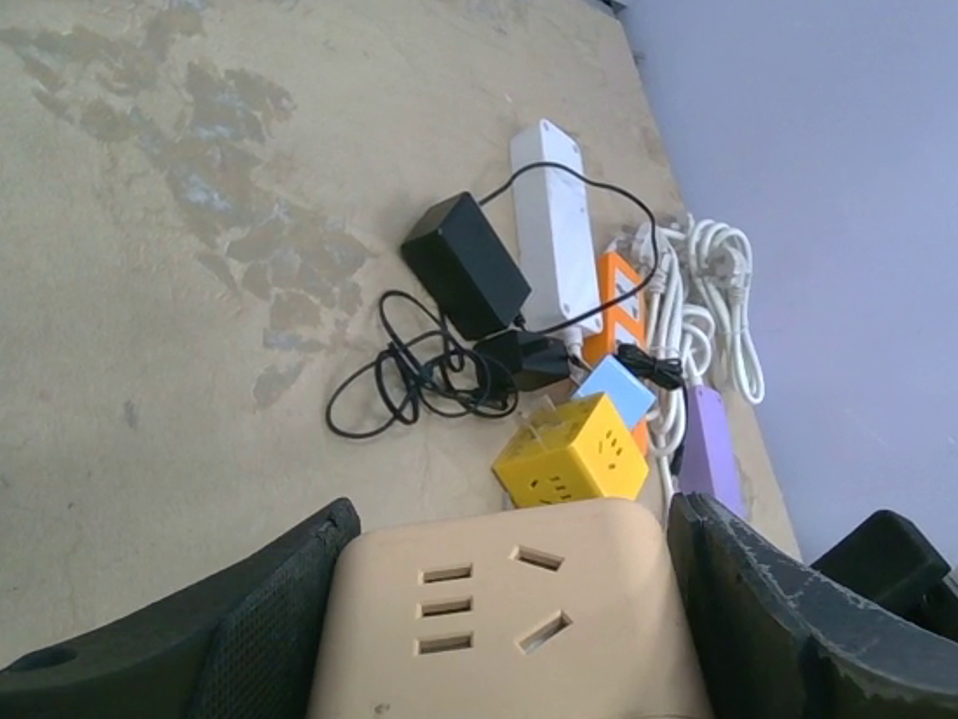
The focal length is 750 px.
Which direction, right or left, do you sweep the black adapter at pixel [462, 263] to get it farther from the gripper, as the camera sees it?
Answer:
Left
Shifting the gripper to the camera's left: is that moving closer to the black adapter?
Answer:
Yes
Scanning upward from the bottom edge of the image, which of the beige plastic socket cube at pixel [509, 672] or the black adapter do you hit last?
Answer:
The black adapter
